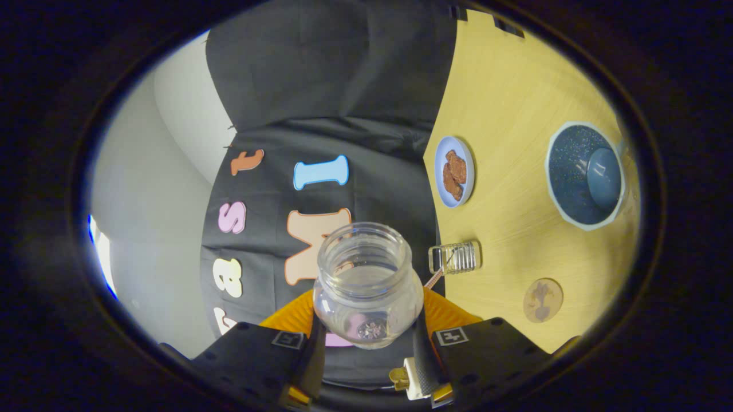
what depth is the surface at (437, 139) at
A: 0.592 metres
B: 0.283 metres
A

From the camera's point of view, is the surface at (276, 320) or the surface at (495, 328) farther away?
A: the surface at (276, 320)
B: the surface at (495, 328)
A

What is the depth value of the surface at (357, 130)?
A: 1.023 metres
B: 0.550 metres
A

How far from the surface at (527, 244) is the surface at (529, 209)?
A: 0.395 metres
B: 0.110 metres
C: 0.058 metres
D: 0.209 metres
C

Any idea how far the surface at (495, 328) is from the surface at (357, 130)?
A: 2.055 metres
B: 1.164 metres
B

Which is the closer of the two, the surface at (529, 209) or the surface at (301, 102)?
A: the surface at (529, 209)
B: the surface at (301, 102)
A

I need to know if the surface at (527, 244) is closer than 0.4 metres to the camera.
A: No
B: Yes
B

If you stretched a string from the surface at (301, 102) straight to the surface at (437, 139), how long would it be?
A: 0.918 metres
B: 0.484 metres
A

